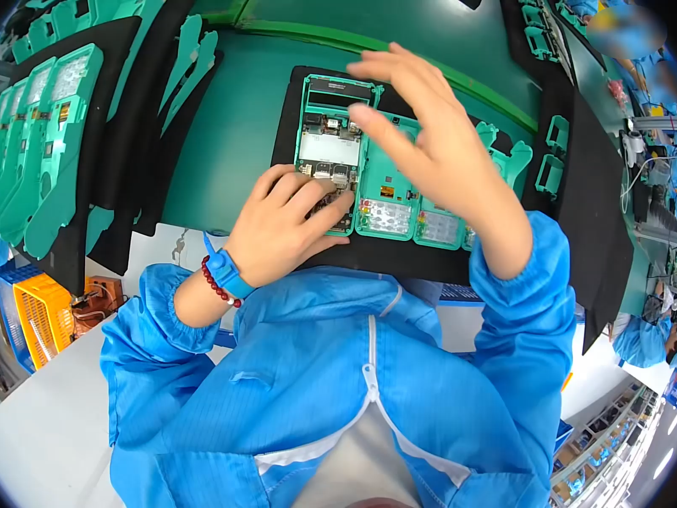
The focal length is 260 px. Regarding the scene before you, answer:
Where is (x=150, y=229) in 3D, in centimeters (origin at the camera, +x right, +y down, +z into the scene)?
(-23.7, -3.2, 26.6)

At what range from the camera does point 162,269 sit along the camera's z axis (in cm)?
26.1

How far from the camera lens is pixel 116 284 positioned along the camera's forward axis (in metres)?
0.864

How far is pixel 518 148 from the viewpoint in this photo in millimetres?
285

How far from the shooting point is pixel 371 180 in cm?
29.8

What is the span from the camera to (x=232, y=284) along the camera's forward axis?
0.250 m

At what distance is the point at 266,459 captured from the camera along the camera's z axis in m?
0.136

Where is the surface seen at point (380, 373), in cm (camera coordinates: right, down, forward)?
(3.8, 10.6, 21.2)

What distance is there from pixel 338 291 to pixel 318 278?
0.036 m

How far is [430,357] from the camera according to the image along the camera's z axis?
0.750ft

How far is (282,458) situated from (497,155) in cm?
43.5

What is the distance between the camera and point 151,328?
0.219 metres

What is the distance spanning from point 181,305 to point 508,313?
1.123 ft

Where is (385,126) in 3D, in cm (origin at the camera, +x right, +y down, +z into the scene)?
(3.5, -9.2, 17.1)

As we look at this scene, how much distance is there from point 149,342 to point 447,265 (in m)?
0.388

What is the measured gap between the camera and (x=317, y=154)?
27.7 cm
